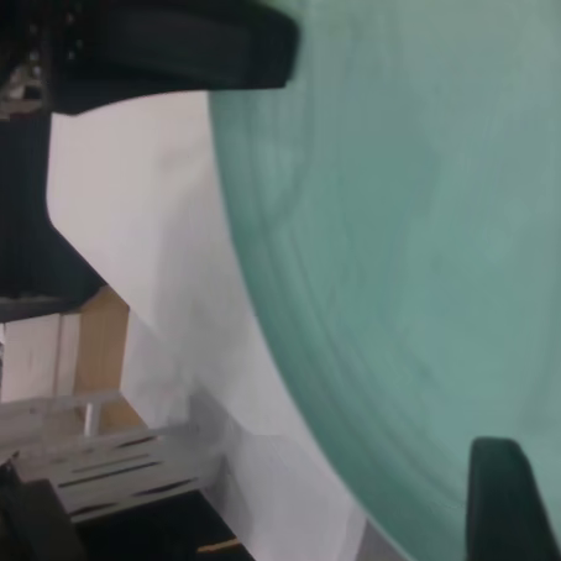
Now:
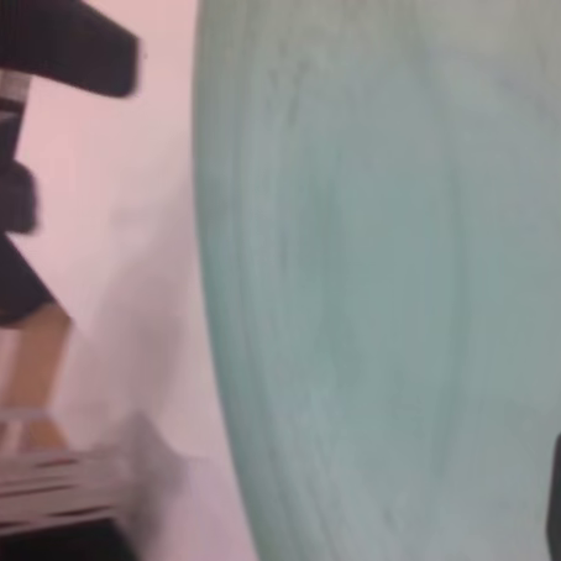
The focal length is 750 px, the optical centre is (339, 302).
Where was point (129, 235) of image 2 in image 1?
[179, 216]
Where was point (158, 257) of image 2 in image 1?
[212, 236]
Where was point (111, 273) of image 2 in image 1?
[167, 258]
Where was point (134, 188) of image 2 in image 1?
[178, 166]
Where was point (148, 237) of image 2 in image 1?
[200, 216]
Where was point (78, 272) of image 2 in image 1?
[134, 260]
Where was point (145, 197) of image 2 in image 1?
[190, 173]
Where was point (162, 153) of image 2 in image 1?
[202, 125]
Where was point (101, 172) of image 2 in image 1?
[144, 153]
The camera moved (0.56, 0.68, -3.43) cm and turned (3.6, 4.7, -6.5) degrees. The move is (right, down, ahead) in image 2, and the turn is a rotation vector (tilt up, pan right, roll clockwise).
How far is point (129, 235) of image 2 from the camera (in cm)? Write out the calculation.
Same point in image 1: (179, 216)
Lens distortion: small
Corrected for the turn = (179, 216) rotated by (-3.6, -4.7, 6.5) degrees = (123, 241)
Disparity in x = 123 - 129 = -6 px, too small to triangulate
Estimated depth ≈ 56.7 cm
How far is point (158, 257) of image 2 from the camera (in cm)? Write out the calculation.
Same point in image 1: (212, 236)
Lens distortion: small
Corrected for the turn = (212, 236) rotated by (-3.6, -4.7, 6.5) degrees = (154, 265)
Disparity in y = 265 - 257 = 8 px, too small to triangulate
Estimated depth ≈ 53.4 cm
